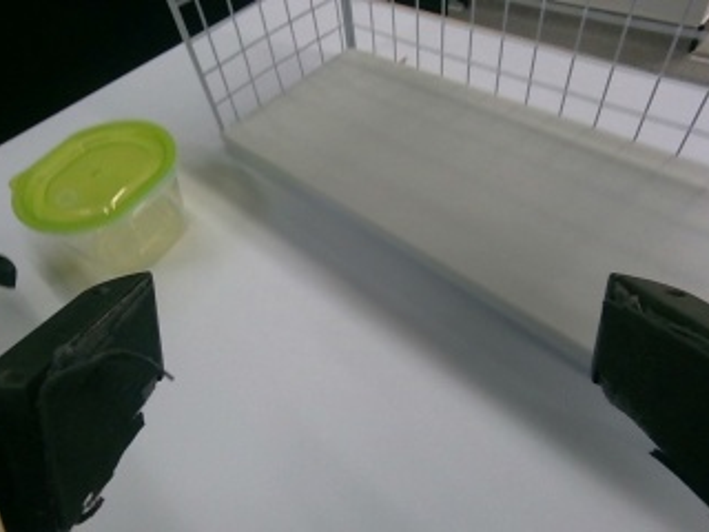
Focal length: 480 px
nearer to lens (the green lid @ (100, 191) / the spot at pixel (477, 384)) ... the spot at pixel (477, 384)
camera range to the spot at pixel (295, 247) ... 0.315 m
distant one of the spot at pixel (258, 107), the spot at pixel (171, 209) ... the spot at pixel (258, 107)
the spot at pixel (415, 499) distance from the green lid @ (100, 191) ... 0.243 m
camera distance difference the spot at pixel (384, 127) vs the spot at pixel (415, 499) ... 0.141 m
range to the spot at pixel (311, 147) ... 0.352 m
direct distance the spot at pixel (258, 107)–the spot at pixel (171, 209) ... 0.131 m
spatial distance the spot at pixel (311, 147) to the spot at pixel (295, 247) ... 0.084 m
